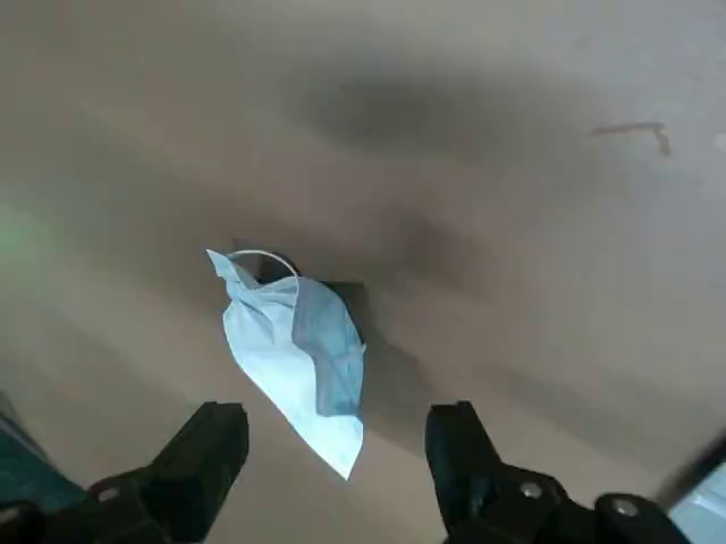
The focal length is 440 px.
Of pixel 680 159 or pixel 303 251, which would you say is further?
pixel 303 251

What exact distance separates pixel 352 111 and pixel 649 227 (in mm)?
166

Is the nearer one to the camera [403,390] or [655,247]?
[655,247]

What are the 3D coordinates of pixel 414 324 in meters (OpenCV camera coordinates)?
(0.031, 0.031, 0.287)

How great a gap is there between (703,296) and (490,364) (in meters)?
0.116

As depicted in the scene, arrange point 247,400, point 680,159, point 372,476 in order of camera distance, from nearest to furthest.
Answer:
1. point 680,159
2. point 372,476
3. point 247,400

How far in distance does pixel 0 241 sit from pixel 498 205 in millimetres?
514

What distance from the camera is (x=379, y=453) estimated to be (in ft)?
1.132

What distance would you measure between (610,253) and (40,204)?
0.474 metres

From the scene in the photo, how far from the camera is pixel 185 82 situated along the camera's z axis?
0.955ft

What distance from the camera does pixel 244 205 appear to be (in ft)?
1.014

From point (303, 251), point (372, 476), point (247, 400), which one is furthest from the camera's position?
point (247, 400)

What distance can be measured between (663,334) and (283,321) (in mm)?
213

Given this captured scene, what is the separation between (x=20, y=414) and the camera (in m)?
0.607

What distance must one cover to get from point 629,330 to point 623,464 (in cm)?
9.1

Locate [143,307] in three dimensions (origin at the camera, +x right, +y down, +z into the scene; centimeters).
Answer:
(-20.5, 2.9, 40.1)

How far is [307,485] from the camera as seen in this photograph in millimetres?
399

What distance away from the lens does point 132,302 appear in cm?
40.6

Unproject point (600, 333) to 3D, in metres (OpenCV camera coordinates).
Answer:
(0.128, 0.031, 0.239)

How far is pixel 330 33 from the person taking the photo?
0.785 feet

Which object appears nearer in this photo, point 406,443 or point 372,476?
point 406,443

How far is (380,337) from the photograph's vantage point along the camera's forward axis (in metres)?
0.302

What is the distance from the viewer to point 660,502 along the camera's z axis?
0.260 meters
